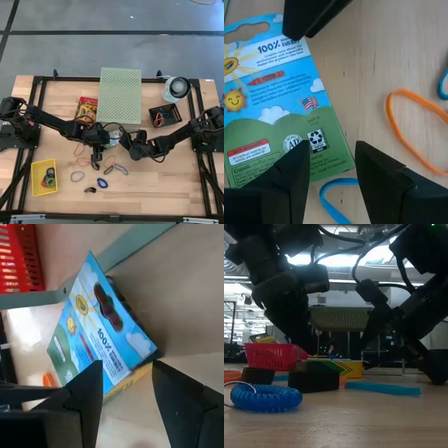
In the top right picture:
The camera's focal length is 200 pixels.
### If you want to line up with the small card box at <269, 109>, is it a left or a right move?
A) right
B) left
B

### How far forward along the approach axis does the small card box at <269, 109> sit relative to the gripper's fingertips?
1.8 cm

